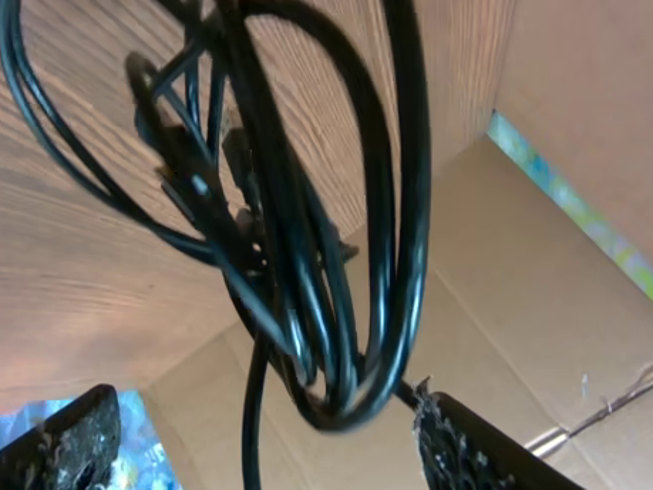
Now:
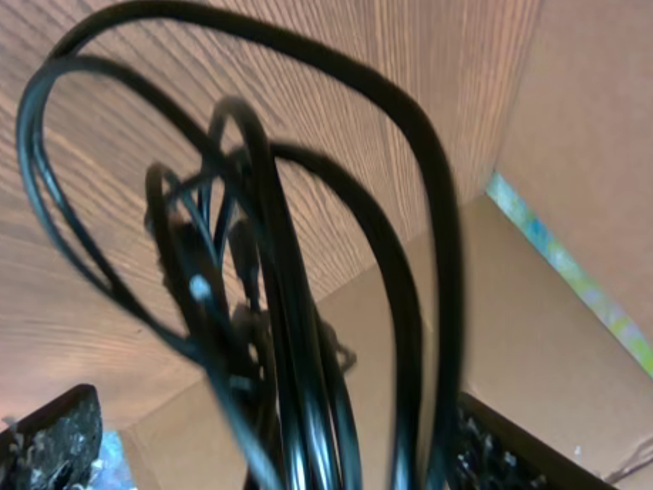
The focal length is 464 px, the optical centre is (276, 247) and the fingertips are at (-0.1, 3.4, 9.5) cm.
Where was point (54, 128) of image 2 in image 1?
[49, 69]
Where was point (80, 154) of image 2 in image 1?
[77, 97]
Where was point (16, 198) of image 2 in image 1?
[20, 145]
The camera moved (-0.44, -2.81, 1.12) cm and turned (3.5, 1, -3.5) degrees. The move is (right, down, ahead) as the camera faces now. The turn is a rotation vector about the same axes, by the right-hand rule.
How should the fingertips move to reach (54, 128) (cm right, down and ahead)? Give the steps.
In image 1: (49, 69)
Lens distortion: small
Without the rotation = (49, 69) rotated by (-3.5, -1, 3.5) degrees = (54, 86)
Disparity in y = 86 - 128 = -42 px
Pixels from centre = 86 - 247 = -161 px
Depth = (focal length · move down - pixels from centre · move ahead) / disparity = (464 · (-2.81) - (-161) · 1.12) / (-42) = (-1303.84 - (-180.32)) / (-42) = -1123.52 / (-42) = 26.8 cm
Right of the camera = (x - centre x) · depth / focal length = (54 - 276) · 26.8 / 464 = -12.8 cm
Down from the camera = (y - centre y) · depth / focal length = (128 - 247) · 26.8 / 464 = -6.9 cm
From the fingertips = (right, down, depth) - fingertips = (-12.8, -6.9, 26.8) - (-0.1, 3.4, 9.5) = (-12.7, -10.3, 17.3) cm
Between the fingers? no
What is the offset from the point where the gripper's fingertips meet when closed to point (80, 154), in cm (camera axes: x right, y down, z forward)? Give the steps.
In image 1: (77, 97)
Lens distortion: small
Without the rotation = (77, 97) rotated by (-3.5, -1, 3.5) degrees = (80, 115)
Disparity in y = 115 - 154 = -39 px
Pixels from centre = 115 - 247 = -132 px
Depth = (focal length · move down - pixels from centre · move ahead) / disparity = (464 · (-2.81) - (-132) · 1.12) / (-39) = (-1303.84 - (-147.84)) / (-39) = -1156 / (-39) = 29.6 cm
Right of the camera = (x - centre x) · depth / focal length = (80 - 276) · 29.6 / 464 = -12.5 cm
Down from the camera = (y - centre y) · depth / focal length = (154 - 247) · 29.6 / 464 = -5.9 cm
From the fingertips = (right, down, depth) - fingertips = (-12.5, -5.9, 29.6) - (-0.1, 3.4, 9.5) = (-12.4, -9.3, 20.1) cm
Between the fingers? no
